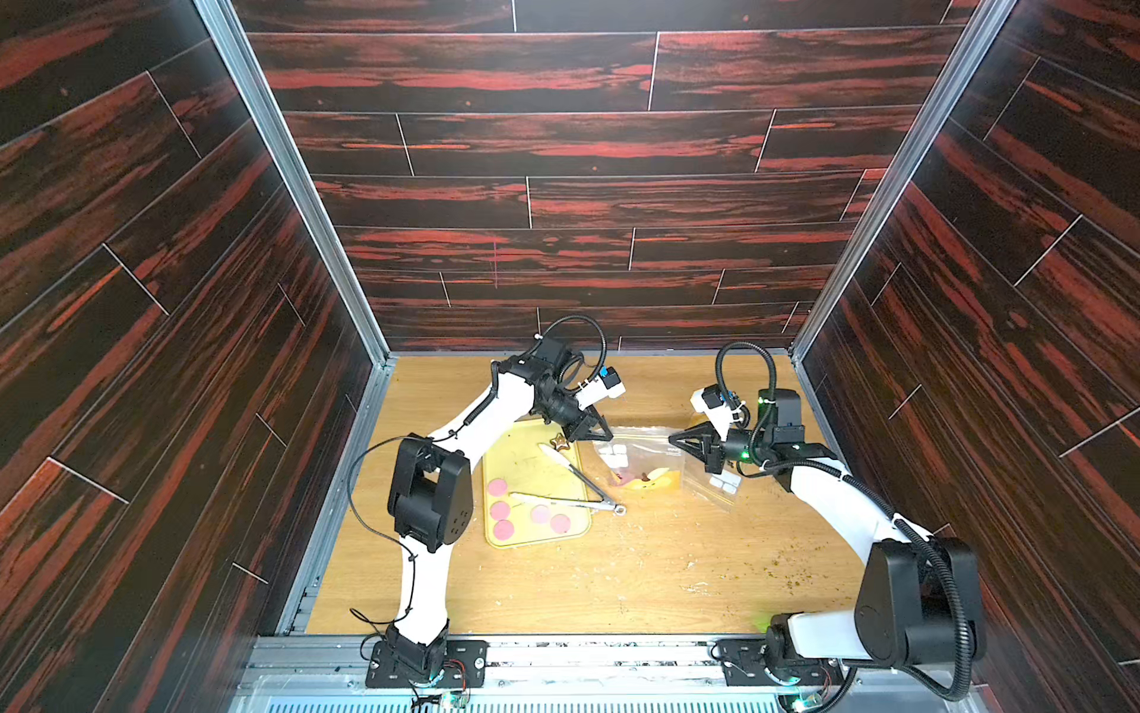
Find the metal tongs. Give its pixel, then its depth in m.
(602, 502), 0.912 m
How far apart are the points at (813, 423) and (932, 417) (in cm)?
30.0
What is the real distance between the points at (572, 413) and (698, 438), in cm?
22.8
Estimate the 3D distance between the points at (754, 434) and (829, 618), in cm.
26.8
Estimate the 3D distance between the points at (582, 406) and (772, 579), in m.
0.505
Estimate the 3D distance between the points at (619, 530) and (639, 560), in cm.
7.1
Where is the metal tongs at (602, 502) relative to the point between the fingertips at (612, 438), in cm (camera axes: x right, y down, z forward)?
-1.5, 14.1, 6.4
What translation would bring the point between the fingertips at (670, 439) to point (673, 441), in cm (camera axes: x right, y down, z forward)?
0.3, 0.3, -0.5
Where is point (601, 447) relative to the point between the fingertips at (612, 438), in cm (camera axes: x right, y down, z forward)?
-2.2, 1.7, 0.3
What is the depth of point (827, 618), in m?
0.573
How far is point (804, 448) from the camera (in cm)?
64.5
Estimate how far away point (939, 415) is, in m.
0.773
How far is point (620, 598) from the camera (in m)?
0.828
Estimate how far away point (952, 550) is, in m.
0.434
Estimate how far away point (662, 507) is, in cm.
92.8
